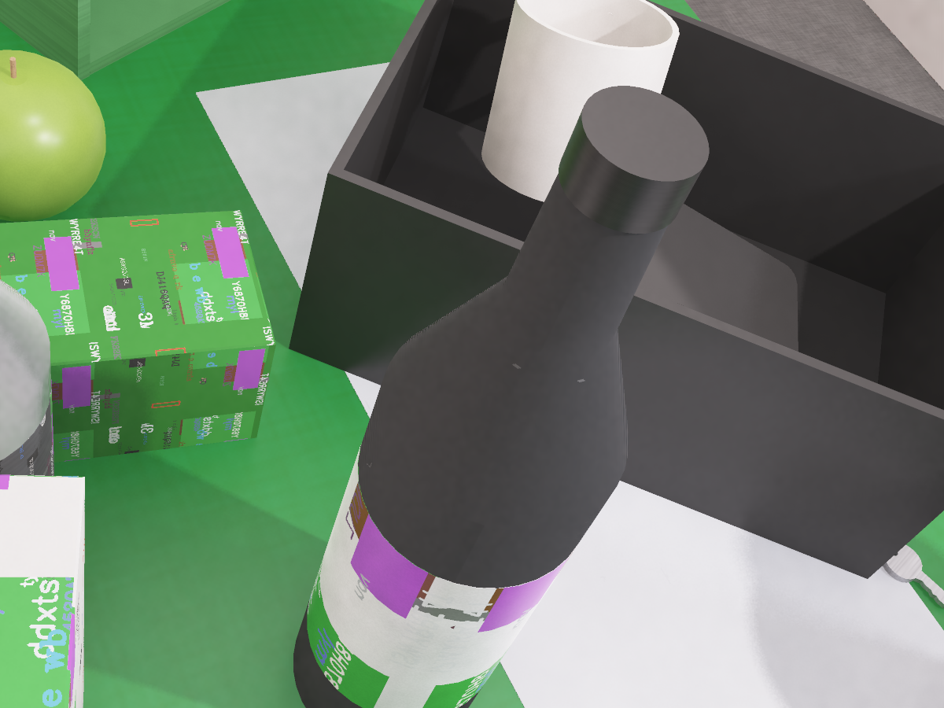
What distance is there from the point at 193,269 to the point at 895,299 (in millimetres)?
400

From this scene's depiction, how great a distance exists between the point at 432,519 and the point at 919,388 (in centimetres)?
35.2

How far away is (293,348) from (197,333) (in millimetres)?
98

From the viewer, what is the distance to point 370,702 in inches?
17.43

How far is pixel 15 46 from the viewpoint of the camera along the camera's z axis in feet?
2.166

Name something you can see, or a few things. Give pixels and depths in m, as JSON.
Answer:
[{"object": "mug", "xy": [566, 78], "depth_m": 0.522}]

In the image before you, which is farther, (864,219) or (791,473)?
(864,219)

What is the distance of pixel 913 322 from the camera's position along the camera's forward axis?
2.132ft

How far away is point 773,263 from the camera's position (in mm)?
660

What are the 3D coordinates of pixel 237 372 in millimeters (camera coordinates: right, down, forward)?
(-97, 8, 505)

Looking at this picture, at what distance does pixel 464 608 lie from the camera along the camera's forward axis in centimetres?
37.6

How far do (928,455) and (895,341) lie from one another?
16.2cm

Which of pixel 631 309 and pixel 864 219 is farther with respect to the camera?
pixel 864 219

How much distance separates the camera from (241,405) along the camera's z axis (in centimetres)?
52.6

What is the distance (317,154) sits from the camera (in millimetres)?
668

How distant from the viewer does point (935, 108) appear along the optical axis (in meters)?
2.015

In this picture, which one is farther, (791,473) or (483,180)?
(483,180)

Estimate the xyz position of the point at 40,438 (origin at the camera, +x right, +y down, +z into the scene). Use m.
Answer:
(-0.143, 0.028, 0.407)
